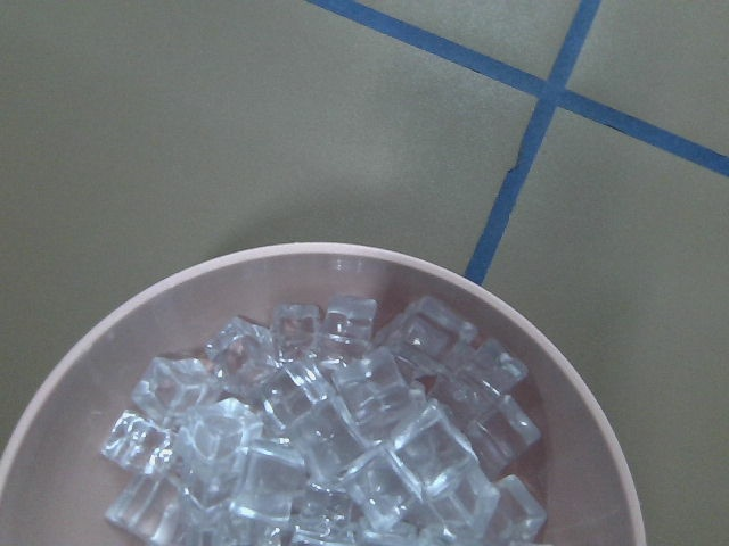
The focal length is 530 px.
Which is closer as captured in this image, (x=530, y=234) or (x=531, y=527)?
(x=531, y=527)

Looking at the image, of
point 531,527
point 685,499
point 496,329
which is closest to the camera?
point 496,329

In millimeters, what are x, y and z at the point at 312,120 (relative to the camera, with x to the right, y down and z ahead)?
(-27, -78, 270)

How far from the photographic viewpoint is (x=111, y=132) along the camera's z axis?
268 mm

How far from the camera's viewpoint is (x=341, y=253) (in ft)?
0.542

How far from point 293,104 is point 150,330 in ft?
0.470

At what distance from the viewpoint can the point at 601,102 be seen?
272 mm

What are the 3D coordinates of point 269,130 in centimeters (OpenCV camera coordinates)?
(-4.9, -7.2, 26.9)

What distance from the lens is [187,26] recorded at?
27.4 centimetres

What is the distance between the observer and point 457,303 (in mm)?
177

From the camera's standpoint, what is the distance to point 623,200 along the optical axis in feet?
0.878

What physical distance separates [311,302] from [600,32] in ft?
0.689

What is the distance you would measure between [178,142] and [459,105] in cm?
14.5

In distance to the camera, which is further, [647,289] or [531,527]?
[647,289]

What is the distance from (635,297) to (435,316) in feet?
0.430

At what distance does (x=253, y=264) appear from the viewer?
0.169m

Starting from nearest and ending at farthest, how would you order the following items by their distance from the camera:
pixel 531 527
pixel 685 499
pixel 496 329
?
pixel 496 329
pixel 531 527
pixel 685 499

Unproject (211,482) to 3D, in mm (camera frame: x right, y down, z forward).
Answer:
(-58, 80, 198)

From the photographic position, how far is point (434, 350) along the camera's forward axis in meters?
0.199

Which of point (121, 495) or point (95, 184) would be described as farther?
point (95, 184)

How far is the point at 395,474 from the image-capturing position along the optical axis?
7.72 inches

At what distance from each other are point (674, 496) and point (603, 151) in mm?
174

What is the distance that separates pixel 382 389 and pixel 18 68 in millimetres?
249
